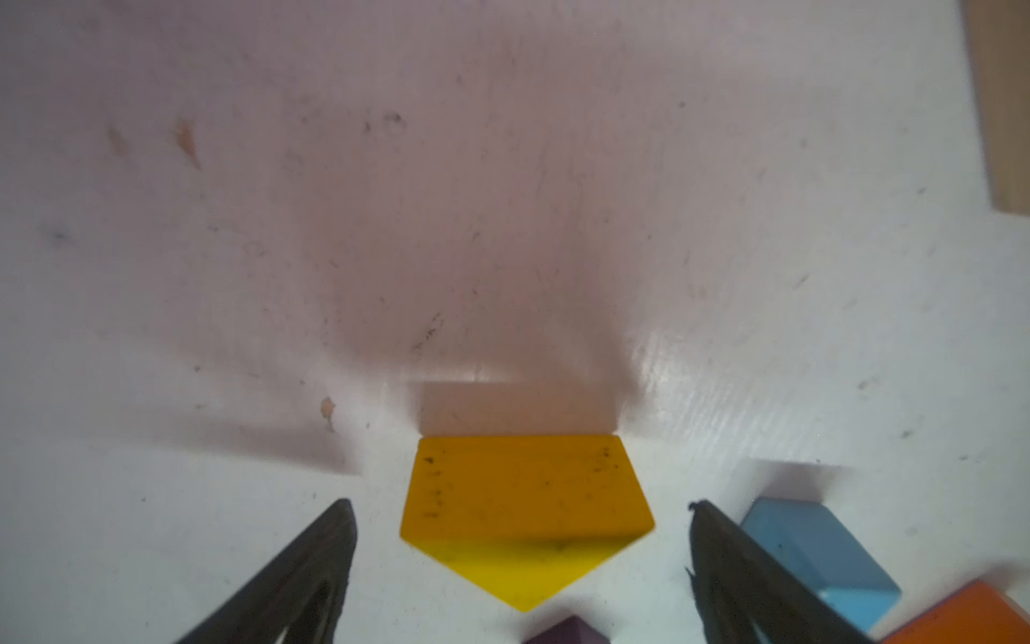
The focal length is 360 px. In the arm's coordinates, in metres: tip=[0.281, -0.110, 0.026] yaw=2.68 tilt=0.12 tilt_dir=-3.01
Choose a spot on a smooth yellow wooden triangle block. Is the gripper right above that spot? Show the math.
Smooth yellow wooden triangle block: pixel (519, 490)
Going straight down, the gripper lands at: (517, 519)
Gap right in the picture ≈ 0.000 m
Gap up in the picture ≈ 0.013 m
Picture right, in the arm's axes = (cos(yaw), sin(yaw)) = (cos(2.68), sin(2.68)) = (-0.895, 0.445)
Picture up, in the arm's axes = (-sin(yaw), cos(yaw)) = (-0.445, -0.895)
Move = gap right × picture right + gap up × picture up = 0.000 × (-0.895, 0.445) + 0.013 × (-0.445, -0.895) = (-0.006, -0.012) m
Target = tip + move = (0.281, -0.110) + (-0.006, -0.012) = (0.275, -0.122) m
Distance to move = √((-0.006)² + (-0.012)²) = 0.013 m
Lined up (within 0.02 m)? 0.013 < 0.02, so yes
